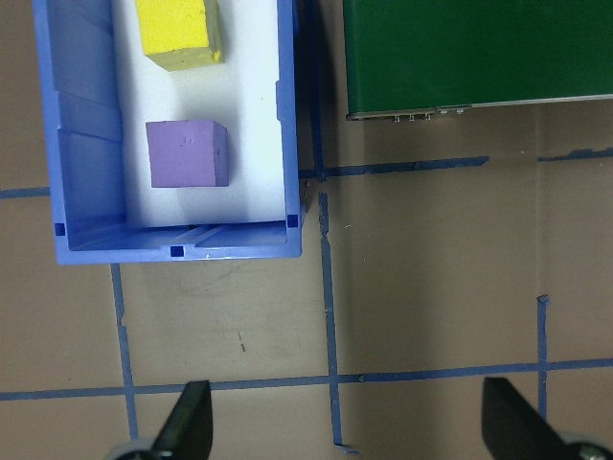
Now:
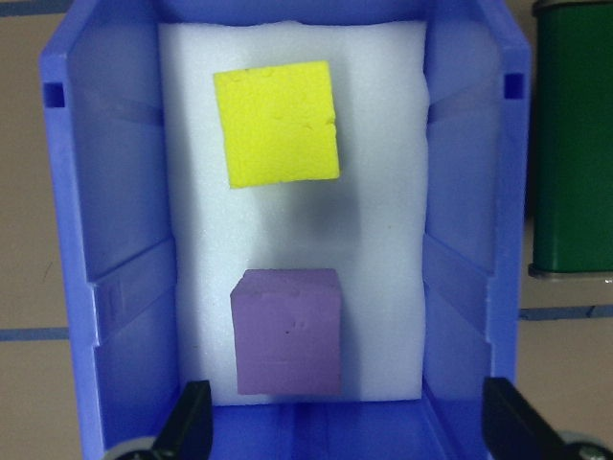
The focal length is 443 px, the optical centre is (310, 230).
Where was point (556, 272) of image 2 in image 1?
[360, 111]
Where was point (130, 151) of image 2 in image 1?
[85, 37]
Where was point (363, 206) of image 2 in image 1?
[243, 85]
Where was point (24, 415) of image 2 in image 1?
[23, 254]
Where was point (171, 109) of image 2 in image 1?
[117, 25]
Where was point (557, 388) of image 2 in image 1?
[396, 224]
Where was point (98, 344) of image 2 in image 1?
[59, 127]
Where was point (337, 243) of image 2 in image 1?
[227, 111]
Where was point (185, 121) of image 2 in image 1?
[126, 33]
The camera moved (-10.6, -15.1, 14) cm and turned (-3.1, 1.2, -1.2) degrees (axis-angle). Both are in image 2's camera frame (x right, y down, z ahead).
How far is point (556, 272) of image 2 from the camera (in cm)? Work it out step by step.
Match in image 1: (360, 111)
Lens distortion: small
Corrected for the turn = (360, 111) rotated by (3.1, -1.2, 1.2) degrees = (354, 86)
Parallax in x = 354 - 556 = -202 px
Pixels from centre = 354 - 310 = 44 px
Depth = (focal length * move right - pixels from centre * move ahead) / parallax = (443 * (-10.6) - 44 * 14) / (-202) = (-4695.8 - 616) / (-202) = -5311.8 / (-202) = 26.3 cm
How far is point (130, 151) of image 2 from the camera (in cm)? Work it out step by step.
Match in image 1: (85, 37)
Lens distortion: small
Corrected for the turn = (85, 37) rotated by (3.1, -1.2, 1.2) degrees = (72, 0)
Parallax in y = 0 - 151 = -151 px
Pixels from centre = 0 - 230 = -230 px
Depth = (focal length * move down - pixels from centre * move ahead) / parallax = (443 * (-15.1) - (-230) * 14) / (-151) = (-6689.3 - (-3220)) / (-151) = -3469.3 / (-151) = 23.0 cm
